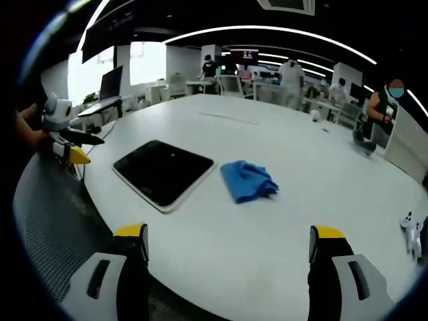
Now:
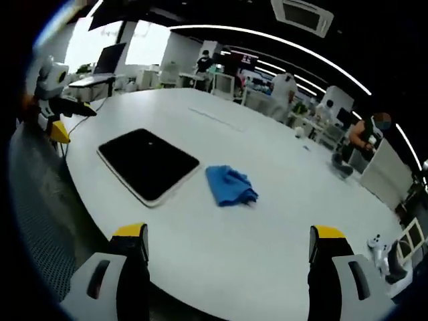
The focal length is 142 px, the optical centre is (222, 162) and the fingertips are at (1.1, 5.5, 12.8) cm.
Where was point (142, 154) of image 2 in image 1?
[156, 164]
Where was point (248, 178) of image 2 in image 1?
[266, 170]
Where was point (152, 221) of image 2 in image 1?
[166, 226]
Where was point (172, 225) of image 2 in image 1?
[189, 228]
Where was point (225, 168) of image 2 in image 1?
[241, 163]
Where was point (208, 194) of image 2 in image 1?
[225, 192]
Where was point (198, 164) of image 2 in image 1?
[212, 164]
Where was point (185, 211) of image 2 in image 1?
[202, 212]
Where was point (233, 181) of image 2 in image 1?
[250, 175]
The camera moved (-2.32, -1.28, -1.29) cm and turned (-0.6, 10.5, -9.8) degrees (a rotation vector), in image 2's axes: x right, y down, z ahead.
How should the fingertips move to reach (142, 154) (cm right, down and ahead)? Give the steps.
Same point in image 1: (156, 164)
Lens distortion: too large to triangulate
Depth by eye ≈ 28.1 cm
Right of the camera ≈ -18.0 cm
Down from the camera ≈ -1.8 cm
Offset = (right, down, depth) - fingertips = (-18.0, -1.8, 28.1) - (1.1, 5.5, 12.8) = (-19.1, -7.3, 15.3) cm
Would closing now pinch that exact spot? no
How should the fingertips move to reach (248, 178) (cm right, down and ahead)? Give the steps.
Same point in image 1: (266, 170)
Lens distortion: too large to triangulate
Depth by eye ≈ 33.5 cm
Right of the camera = (x - centre x) × depth / focal length = (248 - 222) × 33.5 / 142 = 6.1 cm
Down from the camera = (y - centre y) × depth / focal length = (178 - 162) × 33.5 / 142 = 3.8 cm
Offset = (right, down, depth) - fingertips = (6.1, 3.8, 33.5) - (1.1, 5.5, 12.8) = (5.0, -1.7, 20.7) cm
Would closing now pinch that exact spot? no
